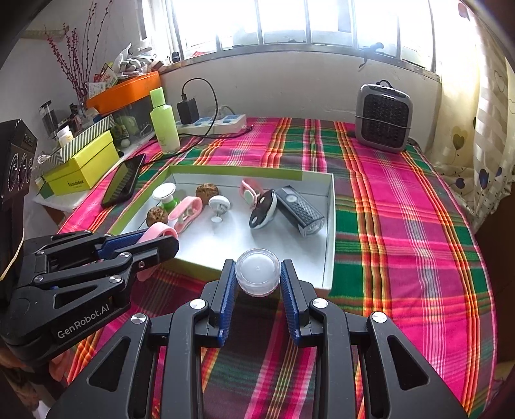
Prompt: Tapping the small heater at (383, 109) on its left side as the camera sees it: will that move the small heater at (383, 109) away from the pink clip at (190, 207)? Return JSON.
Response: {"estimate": "yes"}

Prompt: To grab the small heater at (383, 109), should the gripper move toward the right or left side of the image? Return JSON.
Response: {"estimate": "right"}

